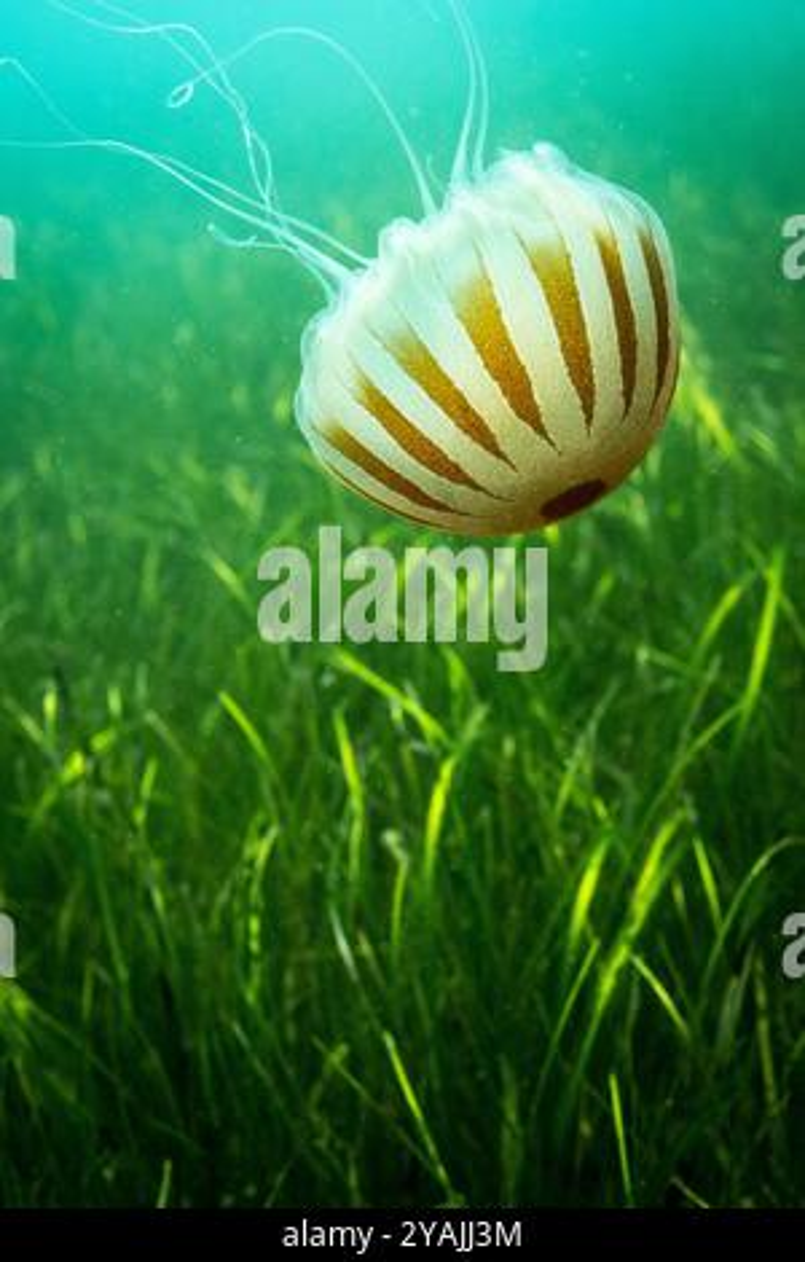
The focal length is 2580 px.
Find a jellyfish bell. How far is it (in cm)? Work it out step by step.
Position in the image: (497, 353)
Edge pixels: (347, 484), (656, 216)
Apparent size = √((656 - 347)² + (484 - 216)²) = 409 px
Physical size ≈ 15.0 cm
Depth = focal length × physical size / apparent size = 2580 × 15.0 / 409 = 94.6 cm
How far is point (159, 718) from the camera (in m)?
1.302
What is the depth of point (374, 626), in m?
1.284
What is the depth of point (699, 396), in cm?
138.3
